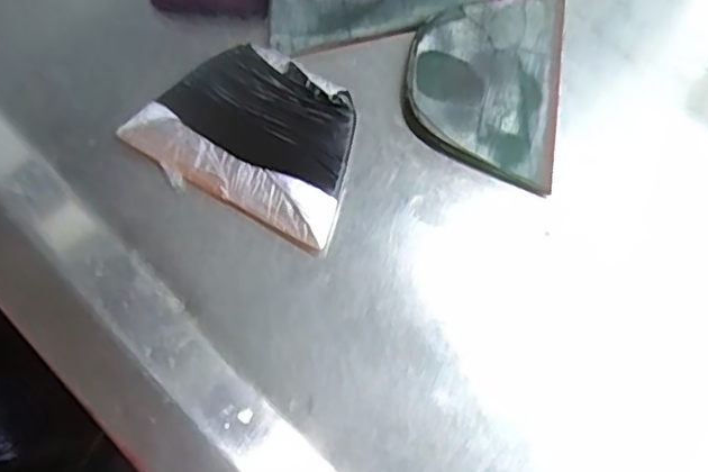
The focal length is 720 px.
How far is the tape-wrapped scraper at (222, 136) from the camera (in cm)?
26.7
